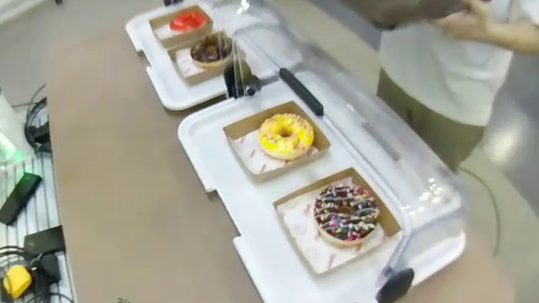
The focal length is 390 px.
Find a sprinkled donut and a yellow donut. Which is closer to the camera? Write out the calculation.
Sprinkled donut: at (347, 210), depth ≈ 52.3 cm
Yellow donut: at (286, 134), depth ≈ 64.4 cm
Depths: 52.3 < 64.4
Closer to the camera: sprinkled donut
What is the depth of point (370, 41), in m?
2.24
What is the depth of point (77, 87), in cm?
88.5
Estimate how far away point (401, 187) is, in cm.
37.7
